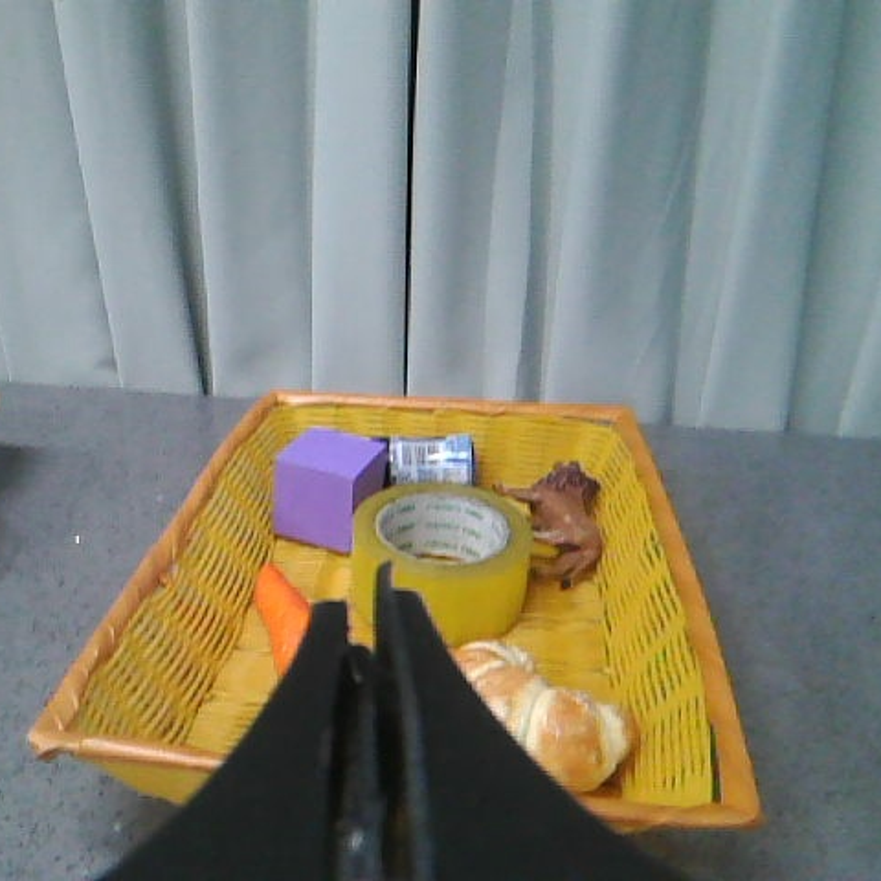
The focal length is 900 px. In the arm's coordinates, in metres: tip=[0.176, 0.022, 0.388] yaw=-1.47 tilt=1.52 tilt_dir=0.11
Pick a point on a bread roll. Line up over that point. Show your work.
Bread roll: at (575, 735)
Going straight down, the gripper lands: below the image
Error right in the image ≈ 0.085 m
Error up in the image ≈ 0.215 m
Image right, in the arm's axes = (cos(yaw), sin(yaw)) = (cos(-1.47), sin(-1.47)) = (0.101, -0.995)
Image up, in the arm's axes = (-sin(yaw), cos(yaw)) = (0.995, 0.101)
Move = error right · image right + error up · image up = 0.085 · (0.101, -0.995) + 0.215 · (0.995, 0.101) = (0.223, -0.063) m
Target = tip + move = (0.176, 0.022) + (0.223, -0.063) = (0.399, -0.041) m
Distance to move = √(0.223² + (-0.063)²) = 0.232 m
Lined up to begin with (within 0.02 m)? 0.232 ≥ 0.02, so no
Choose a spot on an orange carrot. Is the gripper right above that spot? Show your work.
Orange carrot: at (281, 606)
Going straight down, the gripper lands: below the image
Error right in the image ≈ -0.053 m
Error up in the image ≈ 0.324 m
Image right, in the arm's axes = (cos(yaw), sin(yaw)) = (cos(-1.47), sin(-1.47)) = (0.101, -0.995)
Image up, in the arm's axes = (-sin(yaw), cos(yaw)) = (0.995, 0.101)
Move = error right · image right + error up · image up = -0.053 · (0.101, -0.995) + 0.324 · (0.995, 0.101) = (0.317, 0.085) m
Target = tip + move = (0.176, 0.022) + (0.317, 0.085) = (0.493, 0.107) m
Distance to move = √(0.317² + 0.085²) = 0.328 m
Lined up (within 0.02 m)? 0.328 ≥ 0.02, so no
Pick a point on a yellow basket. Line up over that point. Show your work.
Yellow basket: at (164, 689)
Going straight down, the gripper lands: below the image
Error right in the image ≈ -0.106 m
Error up in the image ≈ 0.262 m
Image right, in the arm's axes = (cos(yaw), sin(yaw)) = (cos(-1.47), sin(-1.47)) = (0.101, -0.995)
Image up, in the arm's axes = (-sin(yaw), cos(yaw)) = (0.995, 0.101)
Move = error right · image right + error up · image up = -0.106 · (0.101, -0.995) + 0.262 · (0.995, 0.101) = (0.250, 0.132) m
Target = tip + move = (0.176, 0.022) + (0.250, 0.132) = (0.426, 0.154) m
Distance to move = √(0.250² + 0.132²) = 0.283 m
Lined up to begin with (within 0.02 m)? 0.283 ≥ 0.02, so no
